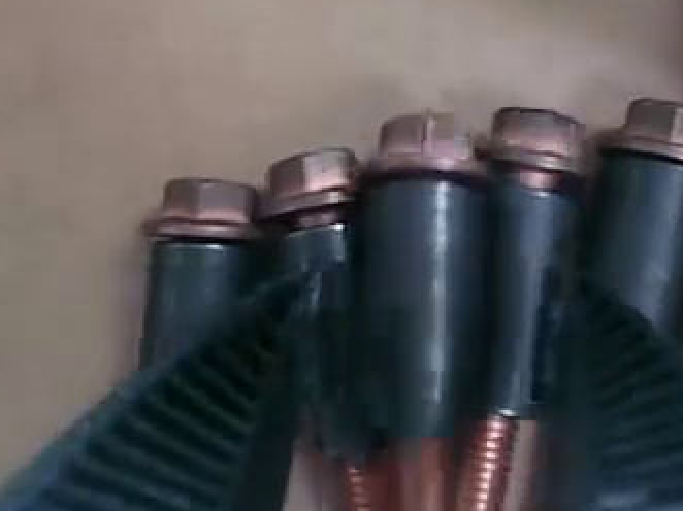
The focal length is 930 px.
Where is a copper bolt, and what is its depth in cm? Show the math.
Pixel: (203, 207)
Edges: (162, 207), (255, 210)
Size in the image = √((255 - 162)² + (210 - 207)²) = 93 px
Actual size ≈ 1.5 cm
Depth = focal length · actual size / size in the image = 930 · 1.5 / 93 = 15.0 cm
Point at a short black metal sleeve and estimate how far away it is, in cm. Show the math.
Pixel: (421, 275)
Edges: (424, 176), (424, 435)
Size in the image = 435 - 176 = 259 px
Actual size ≈ 4.0 cm
Depth = focal length · actual size / size in the image = 930 · 4.0 / 259 = 14.4 cm
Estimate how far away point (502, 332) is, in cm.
14.7
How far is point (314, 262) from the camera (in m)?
0.150
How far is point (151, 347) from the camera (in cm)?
15.1
